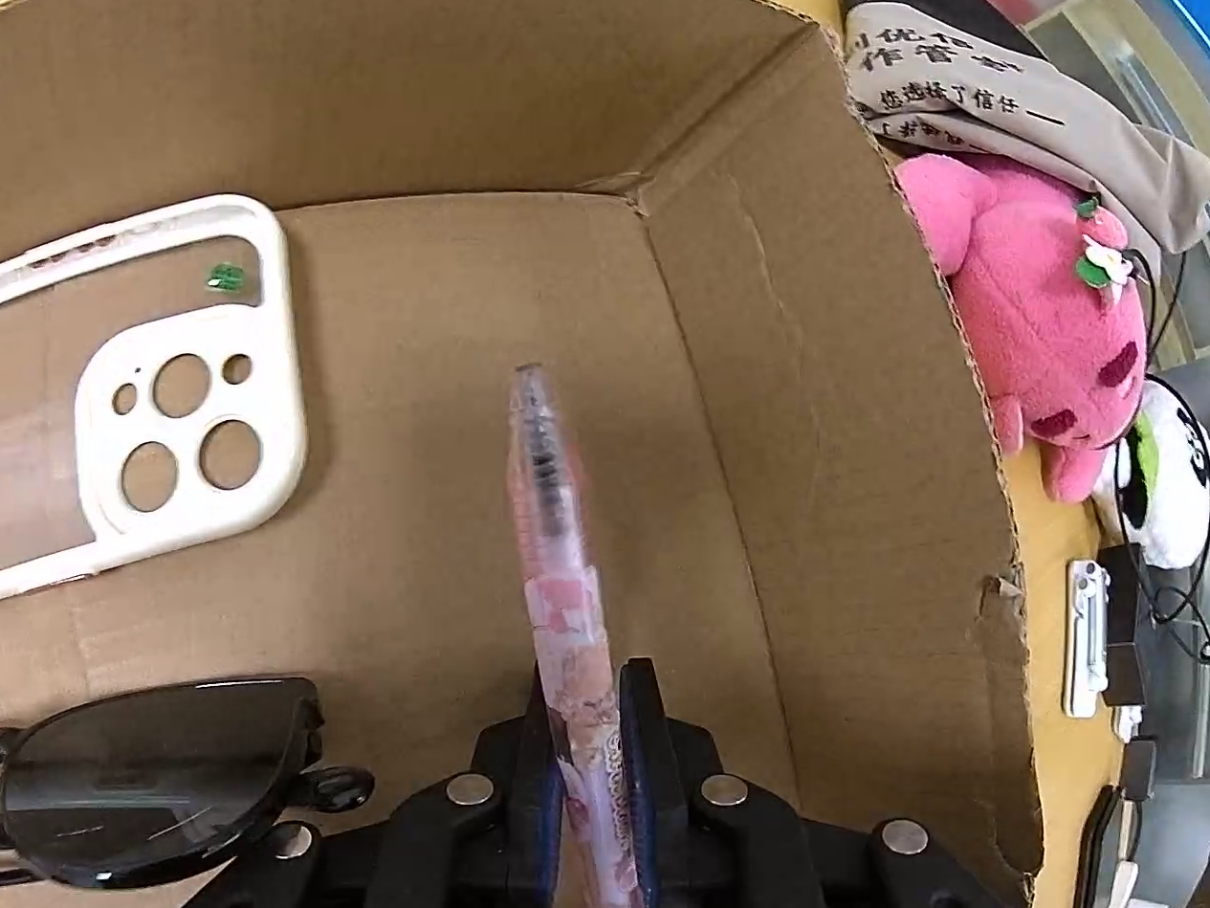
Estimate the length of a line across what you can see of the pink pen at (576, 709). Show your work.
Actual size ≈ 1.1 cm
Edge pixels: (549, 714), (617, 702)
Size in the image = √((617 - 549)² + (714 - 702)²) = 69 px
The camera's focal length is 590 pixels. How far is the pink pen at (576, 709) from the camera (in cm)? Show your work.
Distance = focal length × actual size / size in the image = 590 × 1.1 / 69 = 9.4 cm
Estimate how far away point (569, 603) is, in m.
0.088
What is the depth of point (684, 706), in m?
0.145
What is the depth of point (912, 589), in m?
0.120
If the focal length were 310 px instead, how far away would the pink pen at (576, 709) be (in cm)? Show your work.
Distance = focal length × actual size / size in the image = 310 × 1.1 / 69 = 4.9 cm
